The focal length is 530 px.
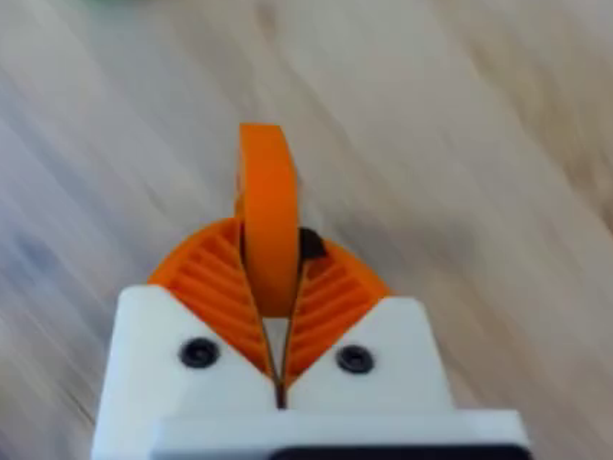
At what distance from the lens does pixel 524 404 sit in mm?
365

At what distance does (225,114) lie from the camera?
0.330 m

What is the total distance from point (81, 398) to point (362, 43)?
291 millimetres

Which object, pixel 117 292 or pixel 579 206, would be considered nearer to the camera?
pixel 117 292

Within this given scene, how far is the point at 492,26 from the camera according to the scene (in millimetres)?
344

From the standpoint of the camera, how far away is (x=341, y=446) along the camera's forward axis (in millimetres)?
106

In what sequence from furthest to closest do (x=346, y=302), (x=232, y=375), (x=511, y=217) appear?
(x=511, y=217) > (x=346, y=302) > (x=232, y=375)

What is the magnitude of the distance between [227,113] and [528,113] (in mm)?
196

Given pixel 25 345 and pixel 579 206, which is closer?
pixel 25 345

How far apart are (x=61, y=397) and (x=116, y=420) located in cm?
25.7

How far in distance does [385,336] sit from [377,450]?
0.048 meters

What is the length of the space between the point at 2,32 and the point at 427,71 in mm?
266

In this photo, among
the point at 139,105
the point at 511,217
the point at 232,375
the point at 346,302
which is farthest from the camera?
the point at 511,217

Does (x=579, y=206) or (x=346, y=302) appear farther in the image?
(x=579, y=206)

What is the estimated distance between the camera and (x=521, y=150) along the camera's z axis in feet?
1.166

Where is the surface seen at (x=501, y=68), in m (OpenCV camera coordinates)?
(0.125, -0.105, 0.348)

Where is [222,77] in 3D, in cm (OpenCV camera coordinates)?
(-5.3, -9.6, 32.7)

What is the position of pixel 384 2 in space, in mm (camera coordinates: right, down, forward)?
(49, -144, 333)

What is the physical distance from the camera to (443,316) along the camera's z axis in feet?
1.173

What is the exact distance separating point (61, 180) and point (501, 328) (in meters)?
0.302

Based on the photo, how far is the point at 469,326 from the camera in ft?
1.179

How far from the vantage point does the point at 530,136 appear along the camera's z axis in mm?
355

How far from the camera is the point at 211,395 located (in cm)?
12.4
